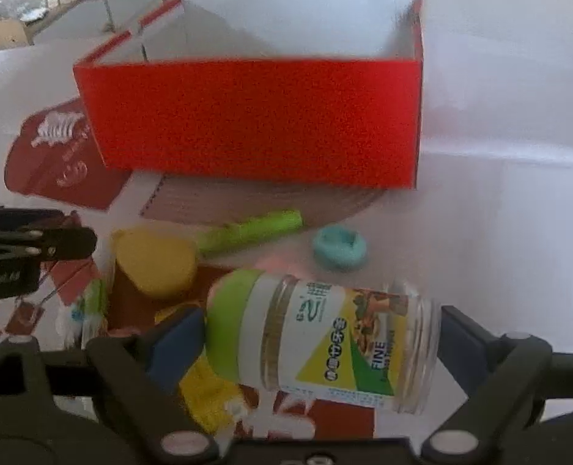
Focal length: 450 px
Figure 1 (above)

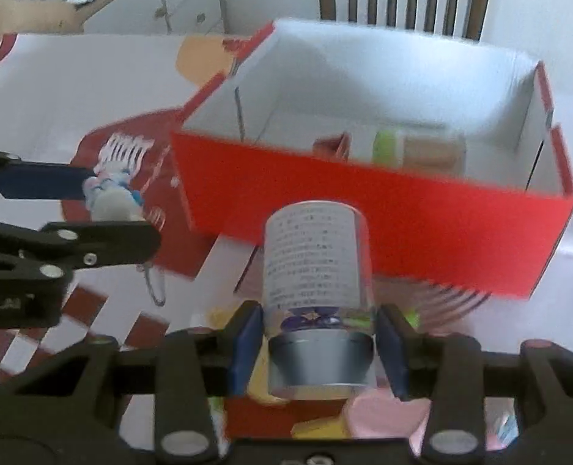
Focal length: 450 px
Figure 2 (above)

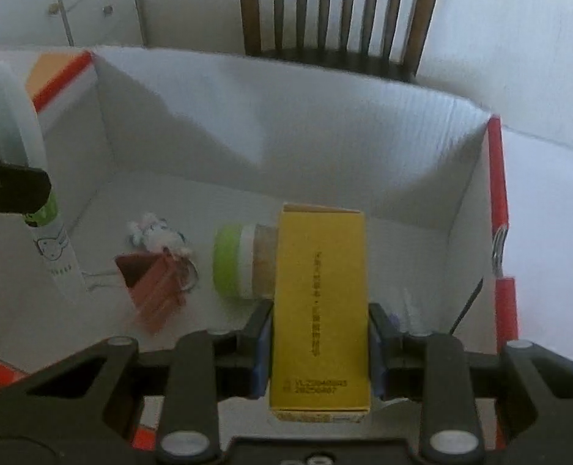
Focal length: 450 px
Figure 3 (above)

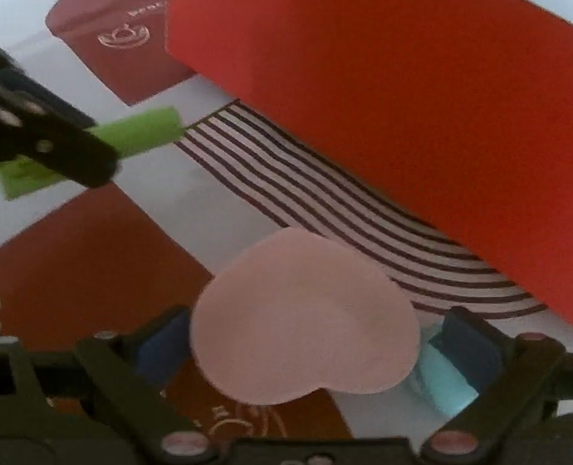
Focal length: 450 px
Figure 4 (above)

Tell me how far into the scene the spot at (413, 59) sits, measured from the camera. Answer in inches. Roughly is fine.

6

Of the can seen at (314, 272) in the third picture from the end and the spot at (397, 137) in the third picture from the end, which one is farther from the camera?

spot at (397, 137) in the third picture from the end

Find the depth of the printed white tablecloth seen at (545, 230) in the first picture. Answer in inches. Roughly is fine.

12

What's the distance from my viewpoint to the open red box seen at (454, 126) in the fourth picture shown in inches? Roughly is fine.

6

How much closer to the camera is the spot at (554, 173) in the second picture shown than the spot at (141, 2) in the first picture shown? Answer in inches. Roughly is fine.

34

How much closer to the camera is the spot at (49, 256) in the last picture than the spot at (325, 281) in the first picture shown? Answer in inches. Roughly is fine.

5

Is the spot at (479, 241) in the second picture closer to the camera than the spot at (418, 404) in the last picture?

no

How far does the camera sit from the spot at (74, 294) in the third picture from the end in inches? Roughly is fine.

14

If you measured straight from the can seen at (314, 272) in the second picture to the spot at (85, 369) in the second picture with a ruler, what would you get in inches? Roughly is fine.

3

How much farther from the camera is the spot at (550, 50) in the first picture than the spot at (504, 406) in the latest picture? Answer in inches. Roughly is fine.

17

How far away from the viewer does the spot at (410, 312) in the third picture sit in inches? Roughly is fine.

11

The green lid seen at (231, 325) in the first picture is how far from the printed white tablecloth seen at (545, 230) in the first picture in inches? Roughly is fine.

11

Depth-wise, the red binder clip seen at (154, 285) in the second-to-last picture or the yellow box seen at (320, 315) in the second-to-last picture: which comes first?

yellow box

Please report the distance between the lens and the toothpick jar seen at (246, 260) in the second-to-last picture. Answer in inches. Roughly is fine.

10

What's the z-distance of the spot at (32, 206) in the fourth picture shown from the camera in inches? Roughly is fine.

8

